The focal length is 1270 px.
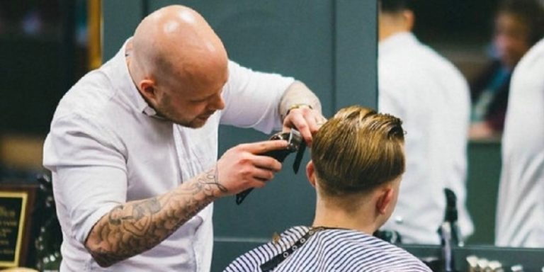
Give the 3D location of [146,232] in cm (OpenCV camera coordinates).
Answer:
(-31, 24, 312)

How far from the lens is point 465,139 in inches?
222

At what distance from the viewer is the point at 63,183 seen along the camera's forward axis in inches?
127

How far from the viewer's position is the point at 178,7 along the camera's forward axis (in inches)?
127

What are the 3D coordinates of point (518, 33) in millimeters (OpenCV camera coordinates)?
(1068, -443, 5477)

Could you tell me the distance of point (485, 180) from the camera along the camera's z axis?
6906 mm

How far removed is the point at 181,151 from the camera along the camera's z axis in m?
3.41

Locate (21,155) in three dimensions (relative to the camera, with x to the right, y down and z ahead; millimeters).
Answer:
(-1267, 99, 6406)

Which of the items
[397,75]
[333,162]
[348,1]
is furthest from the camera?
[397,75]

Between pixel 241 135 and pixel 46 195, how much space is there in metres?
0.69

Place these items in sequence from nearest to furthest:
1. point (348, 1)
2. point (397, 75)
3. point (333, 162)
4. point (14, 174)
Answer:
point (333, 162), point (348, 1), point (397, 75), point (14, 174)

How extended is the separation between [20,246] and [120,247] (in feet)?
3.58

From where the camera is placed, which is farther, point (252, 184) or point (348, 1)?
point (348, 1)

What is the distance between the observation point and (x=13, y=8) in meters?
6.95

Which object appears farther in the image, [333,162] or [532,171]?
[532,171]

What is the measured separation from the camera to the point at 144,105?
3264mm

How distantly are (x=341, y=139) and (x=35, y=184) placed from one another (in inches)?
63.8

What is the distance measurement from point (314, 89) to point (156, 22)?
1.23 meters

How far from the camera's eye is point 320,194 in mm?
2979

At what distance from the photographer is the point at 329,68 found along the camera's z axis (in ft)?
14.1

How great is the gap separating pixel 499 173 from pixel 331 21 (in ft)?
9.25

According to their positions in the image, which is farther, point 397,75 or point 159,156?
point 397,75

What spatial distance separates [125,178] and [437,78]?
252cm
